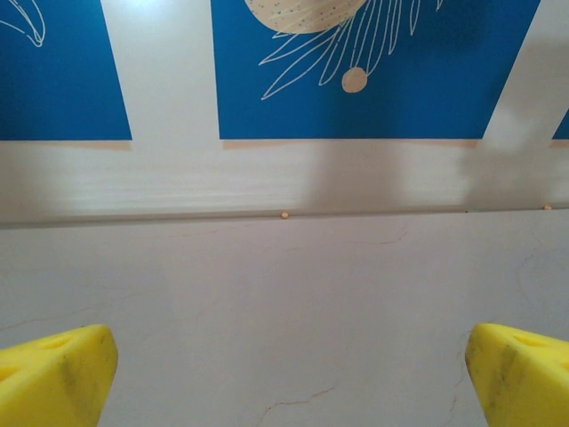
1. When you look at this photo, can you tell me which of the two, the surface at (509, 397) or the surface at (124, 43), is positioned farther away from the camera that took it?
the surface at (124, 43)
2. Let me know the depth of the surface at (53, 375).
7.2 cm
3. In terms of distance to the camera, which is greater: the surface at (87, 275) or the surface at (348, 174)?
the surface at (348, 174)
